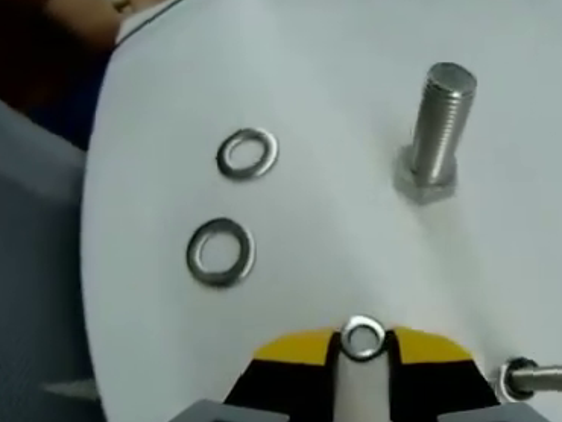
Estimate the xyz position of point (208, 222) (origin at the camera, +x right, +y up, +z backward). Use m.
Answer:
(-0.037, -0.006, -0.162)

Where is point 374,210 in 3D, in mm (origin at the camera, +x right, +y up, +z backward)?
(44, 0, -147)

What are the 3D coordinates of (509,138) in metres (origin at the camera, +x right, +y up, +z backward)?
(0.130, 0.041, -0.149)

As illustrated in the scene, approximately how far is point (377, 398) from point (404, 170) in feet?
0.34

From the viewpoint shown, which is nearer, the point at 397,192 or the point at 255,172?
the point at 397,192

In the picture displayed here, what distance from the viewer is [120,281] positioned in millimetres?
159

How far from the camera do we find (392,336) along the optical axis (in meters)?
0.10

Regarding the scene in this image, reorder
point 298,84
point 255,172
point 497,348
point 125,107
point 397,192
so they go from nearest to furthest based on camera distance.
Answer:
point 497,348 < point 397,192 < point 255,172 < point 298,84 < point 125,107

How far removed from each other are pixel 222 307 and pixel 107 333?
0.236 ft

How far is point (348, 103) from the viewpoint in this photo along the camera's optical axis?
0.18 metres

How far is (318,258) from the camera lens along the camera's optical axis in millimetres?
143

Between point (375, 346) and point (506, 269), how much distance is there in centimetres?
6.9

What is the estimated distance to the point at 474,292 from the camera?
0.388ft

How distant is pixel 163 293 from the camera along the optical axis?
151 mm

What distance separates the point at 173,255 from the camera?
6.28 inches

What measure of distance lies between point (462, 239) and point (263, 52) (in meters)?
0.19

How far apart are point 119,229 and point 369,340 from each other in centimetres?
14.8

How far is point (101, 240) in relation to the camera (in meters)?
0.17

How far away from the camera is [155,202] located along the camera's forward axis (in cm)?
17.8

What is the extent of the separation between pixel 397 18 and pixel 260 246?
0.22m

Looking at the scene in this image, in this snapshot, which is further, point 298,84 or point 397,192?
point 298,84

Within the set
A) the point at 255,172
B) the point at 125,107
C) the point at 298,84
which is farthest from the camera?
the point at 125,107

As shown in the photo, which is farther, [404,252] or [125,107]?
[125,107]
